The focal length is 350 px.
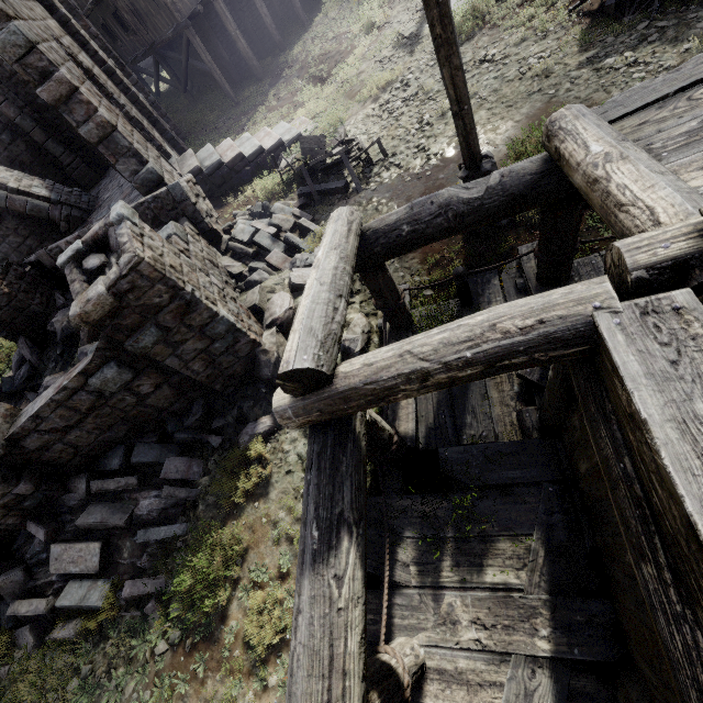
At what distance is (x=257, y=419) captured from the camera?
645 cm

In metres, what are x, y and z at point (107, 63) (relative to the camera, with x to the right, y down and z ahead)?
(-9.17, -10.82, 13.19)

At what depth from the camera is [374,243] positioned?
4.21 meters

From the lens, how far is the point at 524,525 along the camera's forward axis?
3945mm

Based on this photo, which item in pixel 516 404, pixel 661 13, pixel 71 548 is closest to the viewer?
pixel 516 404

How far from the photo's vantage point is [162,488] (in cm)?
651

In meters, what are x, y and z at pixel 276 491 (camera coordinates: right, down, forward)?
(-1.25, 2.33, 5.84)

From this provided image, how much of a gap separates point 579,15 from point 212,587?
48.3 ft

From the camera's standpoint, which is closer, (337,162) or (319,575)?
(319,575)

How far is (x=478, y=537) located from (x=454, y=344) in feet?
10.2

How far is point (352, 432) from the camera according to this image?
9.89 ft

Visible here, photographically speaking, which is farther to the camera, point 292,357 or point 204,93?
point 204,93

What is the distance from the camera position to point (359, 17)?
15867mm

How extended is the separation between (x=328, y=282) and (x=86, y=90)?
1088 centimetres

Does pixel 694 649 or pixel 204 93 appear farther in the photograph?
pixel 204 93

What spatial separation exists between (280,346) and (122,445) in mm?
3699

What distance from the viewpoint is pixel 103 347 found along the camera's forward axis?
5535mm

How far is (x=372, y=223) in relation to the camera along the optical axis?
13.9 ft

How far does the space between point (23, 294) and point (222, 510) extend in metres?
7.88

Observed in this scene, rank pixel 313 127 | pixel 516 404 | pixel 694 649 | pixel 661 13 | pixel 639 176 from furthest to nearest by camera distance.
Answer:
pixel 313 127
pixel 661 13
pixel 516 404
pixel 639 176
pixel 694 649

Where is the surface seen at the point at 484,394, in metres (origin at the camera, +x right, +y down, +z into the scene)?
(1.90, 0.62, 5.02)

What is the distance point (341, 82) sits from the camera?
14438 mm

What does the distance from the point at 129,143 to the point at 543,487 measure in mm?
12038
